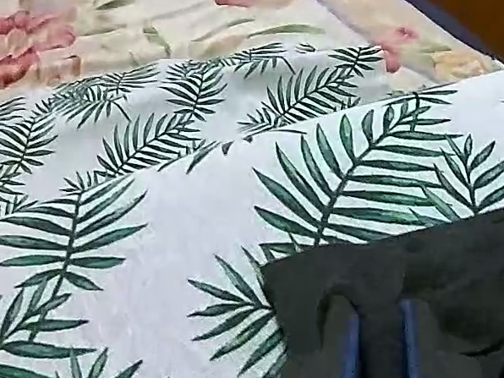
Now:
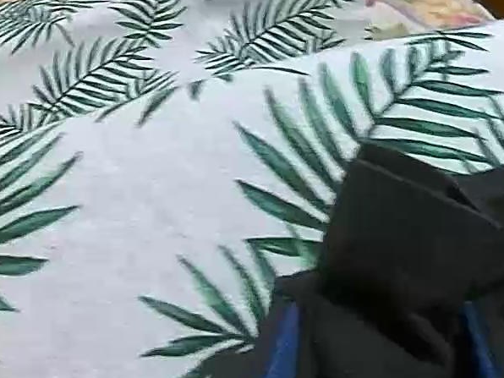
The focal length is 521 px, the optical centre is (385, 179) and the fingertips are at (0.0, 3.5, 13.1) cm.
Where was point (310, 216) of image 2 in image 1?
[304, 228]
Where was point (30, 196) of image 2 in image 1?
[114, 219]
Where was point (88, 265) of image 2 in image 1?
[154, 260]
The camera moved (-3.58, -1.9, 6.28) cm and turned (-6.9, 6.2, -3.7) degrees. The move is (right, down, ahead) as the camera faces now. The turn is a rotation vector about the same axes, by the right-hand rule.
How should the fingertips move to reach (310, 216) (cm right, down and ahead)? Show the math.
In image 1: (304, 228)
Lens distortion: small
Without the rotation = (304, 228) rotated by (6.9, -6.2, 3.7) degrees = (244, 158)
Shift in x = 244 - 310 = -66 px
Pixels from centre = 244 - 385 = -141 px
Depth = (focal length × move right - pixels from centre × move ahead) / shift = (521 × (-3.58) - (-141) × 6.28) / (-66) = (-1865.18 - (-885.48)) / (-66) = -979.7 / (-66) = 14.8 cm
Right of the camera = (x - centre x) × depth / focal length = (310 - 385) × 14.8 / 521 = -2.1 cm
Down from the camera = (y - centre y) × depth / focal length = (216 - 179) × 14.8 / 521 = 1.1 cm
From the fingertips = (right, down, depth) - fingertips = (-2.1, 1.1, 14.8) - (0.0, 3.5, 13.1) = (-2.1, -2.4, 1.7) cm
Between the fingers? no
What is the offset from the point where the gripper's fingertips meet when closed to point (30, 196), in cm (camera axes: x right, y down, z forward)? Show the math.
In image 1: (114, 219)
Lens distortion: large, but it has little effect on this depth
Without the rotation = (114, 219) rotated by (6.9, -6.2, 3.7) degrees = (38, 136)
Shift in y = 136 - 196 = -60 px
Pixels from centre = 136 - 179 = -43 px
Depth = (focal length × move down - pixels from centre × move ahead) / shift = (521 × (-1.9) - (-43) × 6.28) / (-60) = (-989.9 - (-270.04)) / (-60) = -719.86 / (-60) = 12.0 cm
Right of the camera ≈ -9.9 cm
Down from the camera ≈ 0.5 cm
From the fingertips = (right, down, depth) - fingertips = (-9.9, 0.5, 12.0) - (0.0, 3.5, 13.1) = (-9.9, -3.0, -1.1) cm
Between the fingers? no
